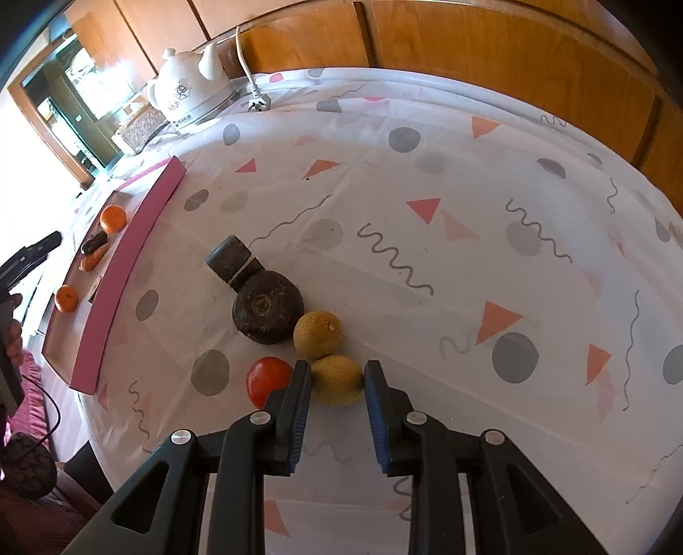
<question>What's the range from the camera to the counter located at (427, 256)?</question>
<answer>Its depth is about 160 mm.</answer>
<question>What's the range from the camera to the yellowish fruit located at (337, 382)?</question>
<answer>Its depth is about 118 mm.</answer>
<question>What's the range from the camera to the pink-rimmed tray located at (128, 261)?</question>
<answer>Its depth is about 210 mm.</answer>
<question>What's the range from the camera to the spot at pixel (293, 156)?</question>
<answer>Its depth is about 234 mm.</answer>
